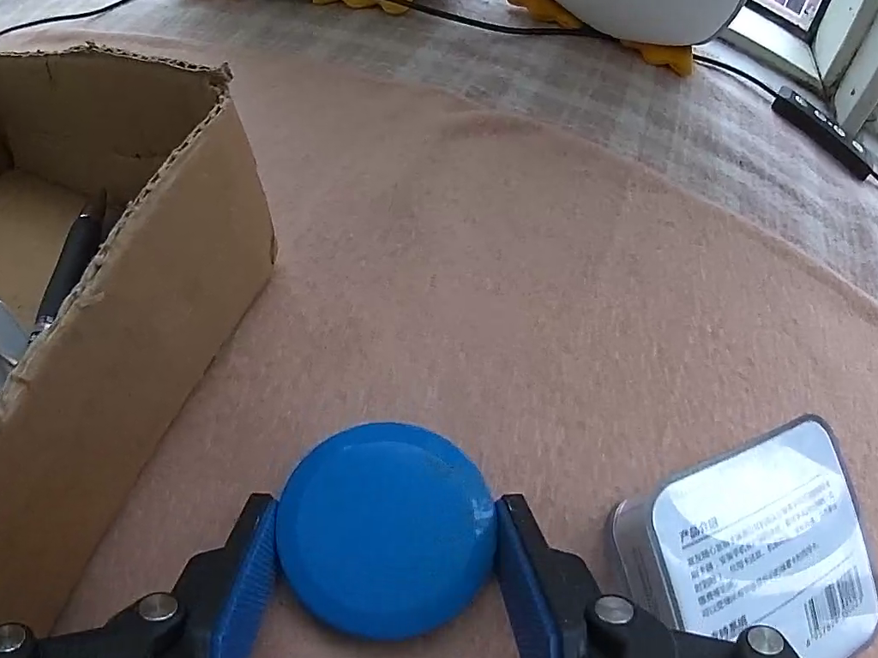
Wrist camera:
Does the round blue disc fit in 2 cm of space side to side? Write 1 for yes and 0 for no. 0
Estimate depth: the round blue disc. 10.6 cm
